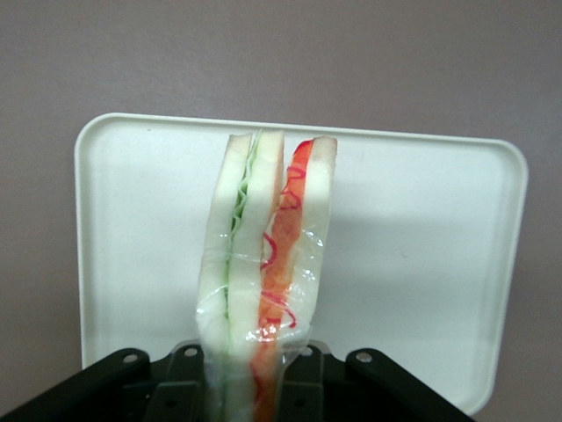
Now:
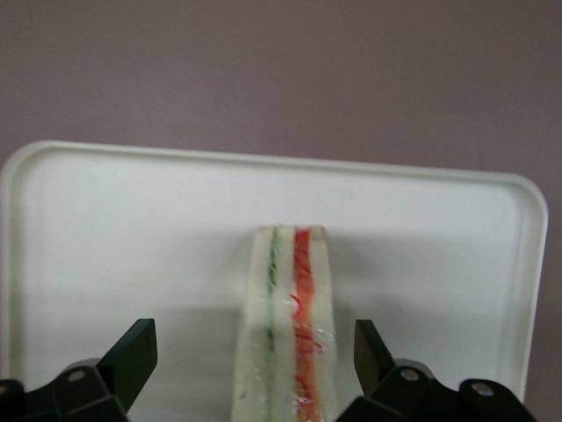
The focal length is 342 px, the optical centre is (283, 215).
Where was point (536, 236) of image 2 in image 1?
[517, 191]
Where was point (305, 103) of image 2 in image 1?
[323, 78]
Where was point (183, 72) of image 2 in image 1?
[220, 52]
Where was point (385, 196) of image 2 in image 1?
[391, 157]
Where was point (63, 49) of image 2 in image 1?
[120, 34]
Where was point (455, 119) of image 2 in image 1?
[450, 91]
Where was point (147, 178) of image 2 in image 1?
[191, 143]
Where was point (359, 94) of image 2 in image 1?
[369, 70]
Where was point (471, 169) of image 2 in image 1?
[463, 134]
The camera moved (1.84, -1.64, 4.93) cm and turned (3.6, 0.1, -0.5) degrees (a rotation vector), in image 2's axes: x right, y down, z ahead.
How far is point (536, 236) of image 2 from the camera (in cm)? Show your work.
Same point in image 1: (517, 191)
Lens distortion: small
With the camera's turn undone = (517, 191) rotated by (-3.6, -0.1, 0.5) degrees = (516, 215)
Disparity in y = 215 - 236 = -21 px
Pixels from centre = 215 - 215 = 0 px
Depth = (focal length × move down - pixels from centre × move ahead) / disparity = (342 × (-1.64) - 0 × 4.93) / (-21) = (-560.88 - 0) / (-21) = -560.88 / (-21) = 26.7 cm
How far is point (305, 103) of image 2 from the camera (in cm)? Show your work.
Same point in image 1: (323, 78)
Lens distortion: small
With the camera's turn undone = (323, 78) rotated by (-3.6, -0.1, 0.5) degrees = (323, 103)
Disparity in x = 323 - 305 = 18 px
Pixels from centre = 323 - 283 = 40 px
Depth = (focal length × move right - pixels from centre × move ahead) / disparity = (342 × 1.84 - 40 × 4.93) / 18 = (629.28 - 197.2) / 18 = 432.08 / 18 = 24.0 cm
